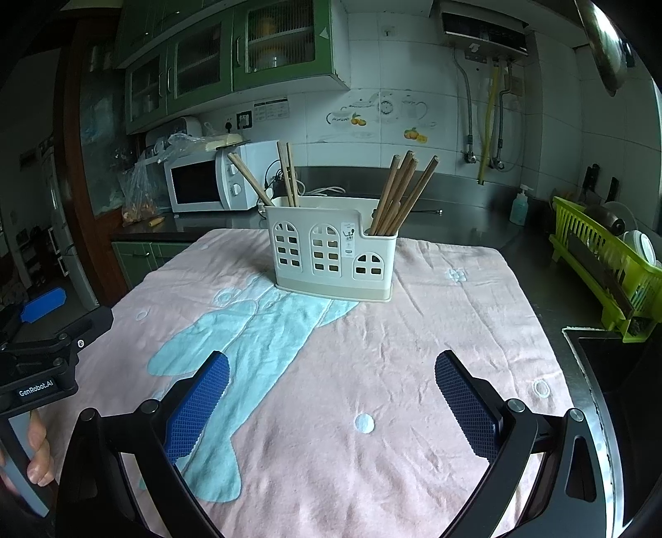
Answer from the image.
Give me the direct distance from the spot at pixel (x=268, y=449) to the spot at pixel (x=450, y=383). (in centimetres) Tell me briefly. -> Roughly 19.5 cm in a straight line.
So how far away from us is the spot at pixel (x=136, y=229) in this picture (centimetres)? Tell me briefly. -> About 88.2 cm from the camera.
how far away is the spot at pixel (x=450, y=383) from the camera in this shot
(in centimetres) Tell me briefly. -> About 8.6 cm.
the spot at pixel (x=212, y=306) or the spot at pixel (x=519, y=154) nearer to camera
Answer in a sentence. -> The spot at pixel (x=212, y=306) is closer to the camera.
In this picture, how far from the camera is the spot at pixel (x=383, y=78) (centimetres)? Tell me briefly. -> Somewhere near 79.1 cm.
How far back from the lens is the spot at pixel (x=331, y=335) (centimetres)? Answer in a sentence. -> That's 32.9 cm.
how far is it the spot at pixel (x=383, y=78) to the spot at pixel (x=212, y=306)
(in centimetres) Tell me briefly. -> Roughly 105.3 cm.
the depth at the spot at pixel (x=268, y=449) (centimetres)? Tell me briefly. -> Estimated at 19.9 cm.
